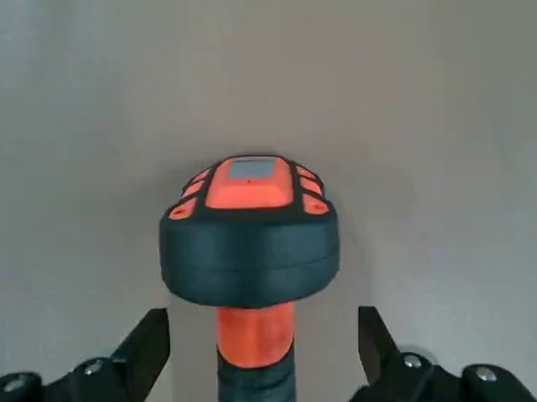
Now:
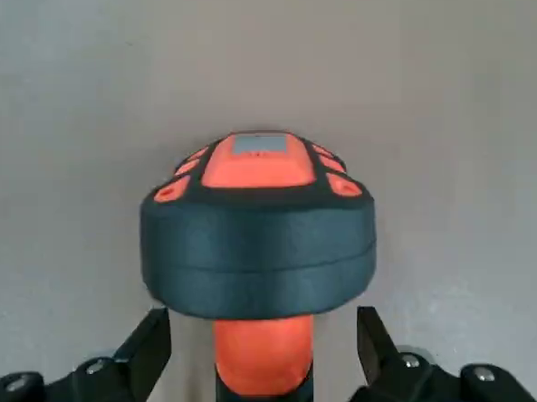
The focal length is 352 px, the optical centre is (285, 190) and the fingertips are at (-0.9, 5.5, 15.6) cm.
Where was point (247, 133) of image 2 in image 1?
[242, 157]
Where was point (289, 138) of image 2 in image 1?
[277, 162]
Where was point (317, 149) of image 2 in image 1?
[300, 171]
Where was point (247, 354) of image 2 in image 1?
[241, 337]
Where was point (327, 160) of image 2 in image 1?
[306, 181]
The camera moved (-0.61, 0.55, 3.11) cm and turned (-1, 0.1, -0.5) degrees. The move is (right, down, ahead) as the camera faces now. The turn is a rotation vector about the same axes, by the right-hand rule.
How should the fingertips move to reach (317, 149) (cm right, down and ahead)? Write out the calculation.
In image 1: (300, 171)
Lens distortion: small
With the camera's turn undone = (300, 171) rotated by (1, -0.1, 0.5) degrees = (300, 165)
Disparity in x = 300 - 317 = -17 px
Pixels from centre = 300 - 285 = 15 px
Depth = (focal length · move right - pixels from centre · move ahead) / disparity = (352 · (-0.61) - 15 · 3.11) / (-17) = (-214.72 - 46.65) / (-17) = -261.37 / (-17) = 15.4 cm
Right of the camera = (x - centre x) · depth / focal length = (317 - 285) · 15.4 / 352 = 1.4 cm
Down from the camera = (y - centre y) · depth / focal length = (149 - 190) · 15.4 / 352 = -1.8 cm
Offset = (right, down, depth) - fingertips = (1.4, -1.8, 15.4) - (-0.9, 5.5, 15.6) = (2.3, -7.3, -0.2) cm
If I closed now, would that point be between the fingertips? no
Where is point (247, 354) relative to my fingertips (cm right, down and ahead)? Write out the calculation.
In image 1: (241, 337)
Lens distortion: small
With the camera's turn undone = (241, 337) rotated by (1, -0.1, 0.5) degrees = (239, 329)
Disparity in y = 329 - 354 = -25 px
Pixels from centre = 329 - 190 = 139 px
Depth = (focal length · move down - pixels from centre · move ahead) / disparity = (352 · 0.55 - 139 · 3.11) / (-25) = (193.6 - 432.29) / (-25) = -238.69 / (-25) = 9.5 cm
Right of the camera = (x - centre x) · depth / focal length = (247 - 285) · 9.5 / 352 = -1.0 cm
Down from the camera = (y - centre y) · depth / focal length = (354 - 190) · 9.5 / 352 = 4.4 cm
Offset = (right, down, depth) - fingertips = (-1.0, 4.4, 9.5) - (-0.9, 5.5, 15.6) = (-0.1, -1.1, -6.1) cm
If I closed now, would that point be between the fingertips? no
